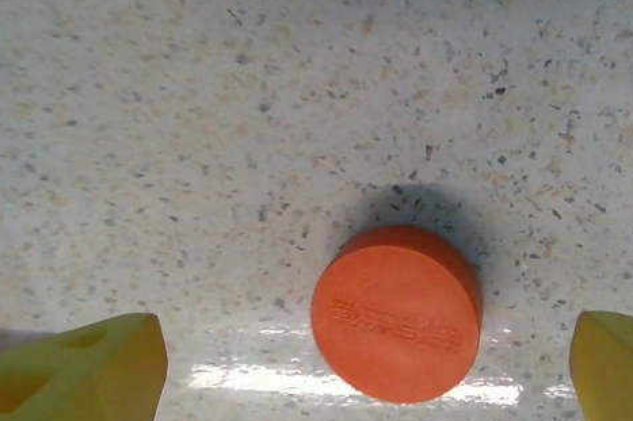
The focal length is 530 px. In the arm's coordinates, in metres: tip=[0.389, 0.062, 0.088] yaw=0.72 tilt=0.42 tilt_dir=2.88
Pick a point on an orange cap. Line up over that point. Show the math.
Orange cap: pixel (397, 305)
Spot straight below the gripper: (416, 240)
Gap right in the picture ~ -0.004 m
Gap up in the picture ~ -0.019 m
Picture right, in the arm's axes = (cos(yaw), sin(yaw)) = (cos(0.72), sin(0.72)) = (0.752, 0.659)
Picture up, in the arm's axes = (-sin(yaw), cos(yaw)) = (-0.659, 0.752)
Move = gap right * picture right + gap up * picture up = -0.004 * (0.752, 0.659) + (-0.019) * (-0.659, 0.752) = (0.010, -0.017) m
Target = tip + move = (0.389, 0.062) + (0.010, -0.017) = (0.399, 0.045) m
Distance to move = sqrt(0.010**2 + (-0.017)**2) = 0.01972 m
Lined up before moving (within 0.02 m)? 0.01972 < 0.02, so yes
